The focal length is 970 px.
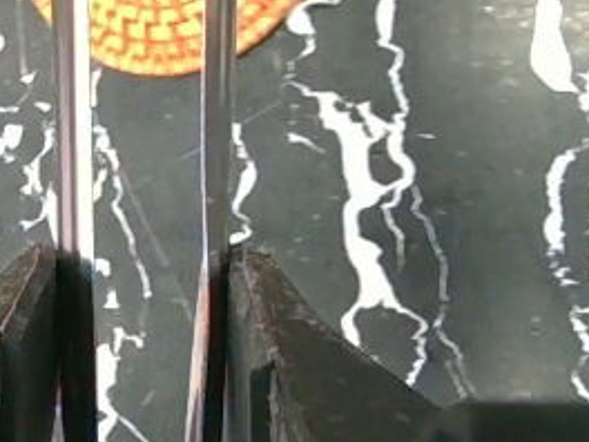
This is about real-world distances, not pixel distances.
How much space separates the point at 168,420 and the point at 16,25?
0.14 meters

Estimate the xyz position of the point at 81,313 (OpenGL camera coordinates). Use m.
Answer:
(-0.029, -0.012, -0.129)

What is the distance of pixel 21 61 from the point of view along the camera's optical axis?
30.7cm

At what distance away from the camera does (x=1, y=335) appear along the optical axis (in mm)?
102

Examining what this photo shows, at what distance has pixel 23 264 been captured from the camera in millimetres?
130

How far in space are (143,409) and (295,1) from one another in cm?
13.7

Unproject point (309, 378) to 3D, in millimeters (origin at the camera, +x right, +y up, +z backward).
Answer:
(1, -15, -92)

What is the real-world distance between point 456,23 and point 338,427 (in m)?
0.20

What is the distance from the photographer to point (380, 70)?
27.2 cm

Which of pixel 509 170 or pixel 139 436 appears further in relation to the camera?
pixel 139 436

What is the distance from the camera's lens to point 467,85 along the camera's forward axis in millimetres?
265

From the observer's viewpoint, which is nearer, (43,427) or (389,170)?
(43,427)

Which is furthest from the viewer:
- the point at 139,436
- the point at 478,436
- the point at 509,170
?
the point at 139,436

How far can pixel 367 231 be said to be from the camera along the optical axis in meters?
0.28

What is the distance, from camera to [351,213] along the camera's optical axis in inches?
11.04

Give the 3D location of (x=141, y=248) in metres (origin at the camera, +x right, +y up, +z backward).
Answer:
(-0.049, -0.009, -0.303)

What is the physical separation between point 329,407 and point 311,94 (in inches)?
7.94

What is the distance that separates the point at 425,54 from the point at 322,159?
41mm

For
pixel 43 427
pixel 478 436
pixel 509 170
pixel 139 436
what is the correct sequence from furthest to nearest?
pixel 139 436 → pixel 509 170 → pixel 43 427 → pixel 478 436

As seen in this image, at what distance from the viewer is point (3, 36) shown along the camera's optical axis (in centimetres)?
30.7

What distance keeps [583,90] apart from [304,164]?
0.08 m

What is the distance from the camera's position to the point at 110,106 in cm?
29.9
